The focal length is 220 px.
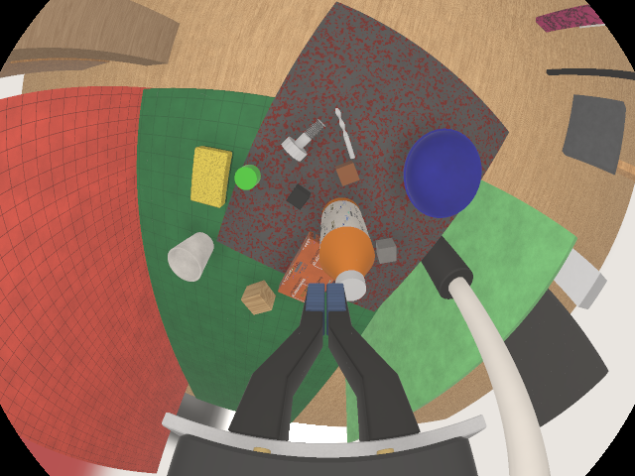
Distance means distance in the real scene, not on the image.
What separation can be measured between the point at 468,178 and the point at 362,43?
272 millimetres

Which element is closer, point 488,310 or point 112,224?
point 112,224

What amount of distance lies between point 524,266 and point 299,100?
0.641 meters

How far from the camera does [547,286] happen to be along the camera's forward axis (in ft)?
1.038

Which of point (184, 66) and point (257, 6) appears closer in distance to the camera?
point (257, 6)

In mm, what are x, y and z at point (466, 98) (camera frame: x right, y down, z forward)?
(248, -232, 261)

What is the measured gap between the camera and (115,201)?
368 millimetres

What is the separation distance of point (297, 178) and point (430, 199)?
0.730ft

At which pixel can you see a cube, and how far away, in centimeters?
(347, 173), 31.3 centimeters

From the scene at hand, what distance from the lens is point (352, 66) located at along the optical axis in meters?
0.259

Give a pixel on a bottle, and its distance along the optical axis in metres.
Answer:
[345,246], 0.237 metres

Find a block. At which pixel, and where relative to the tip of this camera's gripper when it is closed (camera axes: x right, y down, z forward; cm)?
(299, 196), offset (-3.3, -9.6, 21.3)

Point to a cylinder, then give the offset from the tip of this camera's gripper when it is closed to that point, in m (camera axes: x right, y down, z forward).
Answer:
[247,177], offset (-0.113, -0.127, 0.203)

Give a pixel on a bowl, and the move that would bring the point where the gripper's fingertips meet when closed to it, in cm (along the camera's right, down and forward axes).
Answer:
(442, 173), offset (20.5, -14.2, 20.2)

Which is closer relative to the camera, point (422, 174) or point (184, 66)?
point (422, 174)

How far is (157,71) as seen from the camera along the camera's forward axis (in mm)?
828

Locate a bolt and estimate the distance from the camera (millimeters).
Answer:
[301,142], 295 millimeters

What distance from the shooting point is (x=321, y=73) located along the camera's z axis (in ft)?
0.876

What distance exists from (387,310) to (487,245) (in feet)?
2.315

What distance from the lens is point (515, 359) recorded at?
3.907 ft

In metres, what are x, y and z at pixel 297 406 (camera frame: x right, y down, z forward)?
(-0.093, 0.765, 0.812)

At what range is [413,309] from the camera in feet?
2.944

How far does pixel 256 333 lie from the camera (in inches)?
21.33
